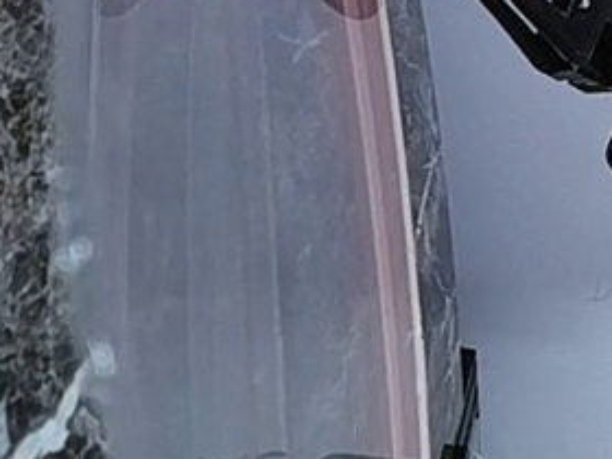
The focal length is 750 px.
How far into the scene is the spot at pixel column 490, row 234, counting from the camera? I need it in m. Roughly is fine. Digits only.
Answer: 0.63
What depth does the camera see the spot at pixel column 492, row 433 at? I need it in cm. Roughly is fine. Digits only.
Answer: 72
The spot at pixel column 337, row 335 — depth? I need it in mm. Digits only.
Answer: 299
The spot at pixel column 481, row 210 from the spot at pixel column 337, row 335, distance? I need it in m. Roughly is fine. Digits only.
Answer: 0.36
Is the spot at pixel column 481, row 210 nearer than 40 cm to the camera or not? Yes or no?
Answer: No.
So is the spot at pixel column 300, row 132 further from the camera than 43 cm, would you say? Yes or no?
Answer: No.
